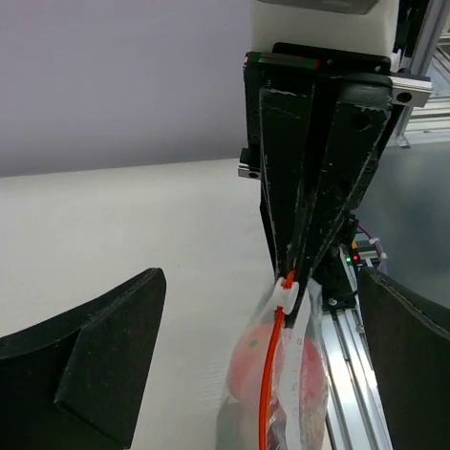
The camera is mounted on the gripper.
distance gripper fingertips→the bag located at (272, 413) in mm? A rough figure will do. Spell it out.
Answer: ninety-three millimetres
